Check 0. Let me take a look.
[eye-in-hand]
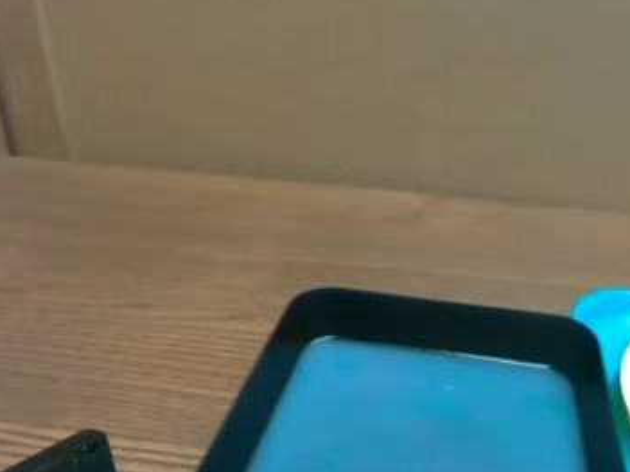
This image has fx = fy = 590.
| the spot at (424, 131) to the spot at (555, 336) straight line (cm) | 30.9 |
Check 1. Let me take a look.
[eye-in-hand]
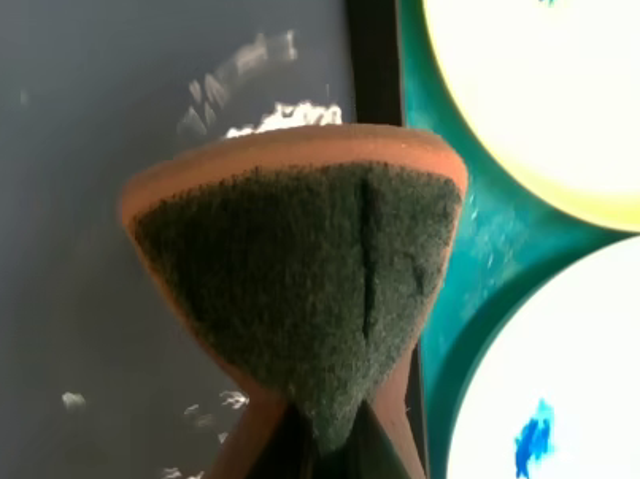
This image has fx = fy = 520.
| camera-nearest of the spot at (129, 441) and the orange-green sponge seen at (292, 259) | orange-green sponge seen at (292, 259) |
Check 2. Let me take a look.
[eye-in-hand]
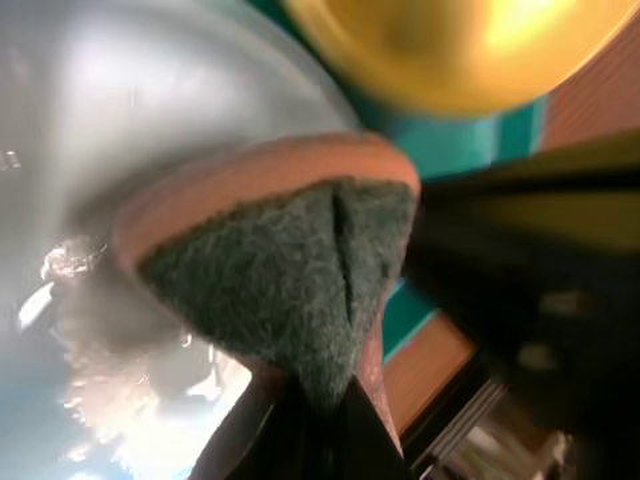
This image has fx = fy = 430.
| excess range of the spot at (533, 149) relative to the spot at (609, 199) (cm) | 11.2 |
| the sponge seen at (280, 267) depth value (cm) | 8.1 |
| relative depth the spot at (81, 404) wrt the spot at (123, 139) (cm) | 2.0 |
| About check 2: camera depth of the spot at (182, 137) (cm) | 10.1 |
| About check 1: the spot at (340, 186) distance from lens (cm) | 7.7 |
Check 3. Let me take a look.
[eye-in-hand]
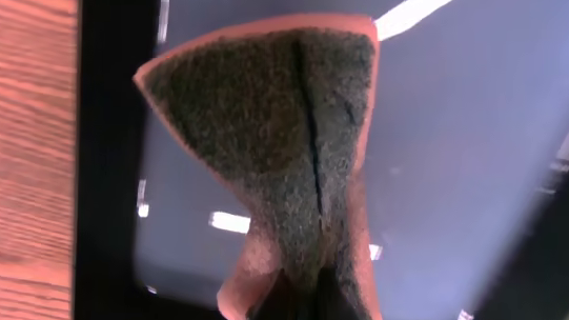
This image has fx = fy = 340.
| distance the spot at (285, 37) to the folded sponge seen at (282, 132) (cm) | 2.1 |
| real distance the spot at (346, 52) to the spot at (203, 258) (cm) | 13.0 |
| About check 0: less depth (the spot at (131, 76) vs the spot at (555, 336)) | spot at (555, 336) |
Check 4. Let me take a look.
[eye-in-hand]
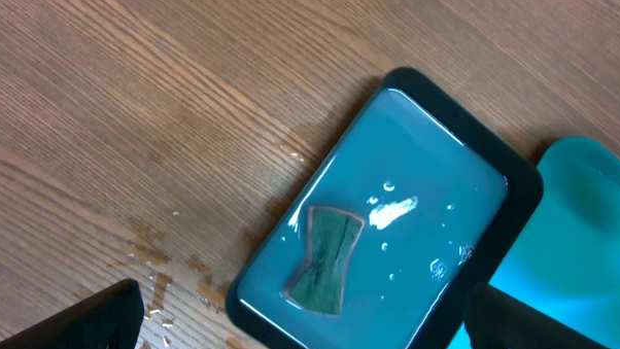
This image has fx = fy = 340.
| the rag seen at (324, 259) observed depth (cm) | 29.3 |
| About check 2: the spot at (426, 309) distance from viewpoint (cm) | 20.4 |
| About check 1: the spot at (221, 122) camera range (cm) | 18.5 |
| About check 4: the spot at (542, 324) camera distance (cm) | 6.9 |
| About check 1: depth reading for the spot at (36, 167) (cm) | 17.7 |
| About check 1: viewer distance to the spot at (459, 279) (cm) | 20.4 |
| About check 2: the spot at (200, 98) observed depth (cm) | 9.8 |
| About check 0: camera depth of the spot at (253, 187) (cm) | 63.8 |
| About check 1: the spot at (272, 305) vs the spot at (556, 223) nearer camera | spot at (272, 305) |
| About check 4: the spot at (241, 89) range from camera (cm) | 31.8 |
